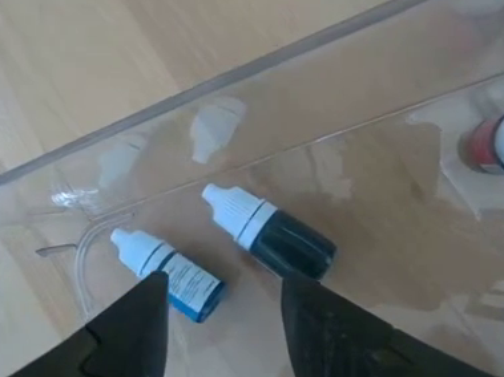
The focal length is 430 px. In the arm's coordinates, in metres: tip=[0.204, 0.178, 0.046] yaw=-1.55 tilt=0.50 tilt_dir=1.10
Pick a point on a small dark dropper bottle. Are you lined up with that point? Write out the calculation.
Small dark dropper bottle: at (282, 242)
Spot straight below the gripper: (269, 265)
Offset right in the image ~ 0.004 m
Offset up in the image ~ 0.008 m
Image right, in the arm's axes = (cos(yaw), sin(yaw)) = (cos(-1.55), sin(-1.55)) = (0.021, -1.000)
Image up, in the arm's axes = (-sin(yaw), cos(yaw)) = (1.000, 0.021)
Move = offset right * image right + offset up * image up = 0.004 * (0.021, -1.000) + 0.008 * (1.000, 0.021) = (0.008, -0.004) m
New position = tip + move = (0.204, 0.178) + (0.008, -0.004) = (0.212, 0.174) m
Distance to move = sqrt(0.008**2 + (-0.004)**2) = 0.009 m
Lined up (within 0.02 m)? 0.009 < 0.02, so yes
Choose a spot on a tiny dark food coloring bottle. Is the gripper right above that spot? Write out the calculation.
Tiny dark food coloring bottle: at (149, 255)
Spot straight below the gripper: (269, 265)
Offset right in the image ~ -0.044 m
Offset up in the image ~ 0.000 m
Image right, in the arm's axes = (cos(yaw), sin(yaw)) = (cos(-1.55), sin(-1.55)) = (0.021, -1.000)
Image up, in the arm's axes = (-sin(yaw), cos(yaw)) = (1.000, 0.021)
Move = offset right * image right + offset up * image up = -0.044 * (0.021, -1.000) + 0.000 * (1.000, 0.021) = (-0.001, 0.044) m
New position = tip + move = (0.204, 0.178) + (-0.001, 0.044) = (0.203, 0.222) m
Distance to move = sqrt((-0.001)**2 + 0.044**2) = 0.044 m
Lined up (within 0.02 m)? 0.044 >= 0.02, so no
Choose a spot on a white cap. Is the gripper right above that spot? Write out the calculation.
White cap: at (244, 213)
Spot straight below the gripper: (269, 265)
Offset right in the image ~ -0.010 m
Offset up in the image ~ 0.017 m
Image right, in the arm's axes = (cos(yaw), sin(yaw)) = (cos(-1.55), sin(-1.55)) = (0.021, -1.000)
Image up, in the arm's axes = (-sin(yaw), cos(yaw)) = (1.000, 0.021)
Move = offset right * image right + offset up * image up = -0.010 * (0.021, -1.000) + 0.017 * (1.000, 0.021) = (0.017, 0.010) m
New position = tip + move = (0.204, 0.178) + (0.017, 0.010) = (0.221, 0.188) m
Distance to move = sqrt(0.017**2 + 0.010**2) = 0.01972 m
Lined up (within 0.02 m)? 0.01972 < 0.02, so yes
